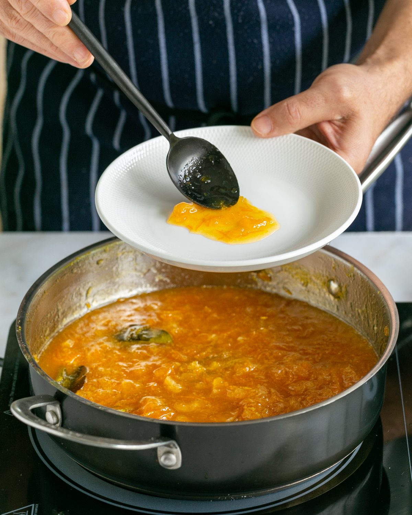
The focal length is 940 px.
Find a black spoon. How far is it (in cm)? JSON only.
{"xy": [183, 152], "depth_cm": 76.4}
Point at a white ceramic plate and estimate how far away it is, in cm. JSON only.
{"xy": [260, 179], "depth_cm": 79.1}
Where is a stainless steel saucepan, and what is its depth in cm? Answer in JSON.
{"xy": [202, 443], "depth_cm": 61.6}
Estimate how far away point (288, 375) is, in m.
0.76
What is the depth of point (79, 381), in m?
0.76
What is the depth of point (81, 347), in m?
0.81
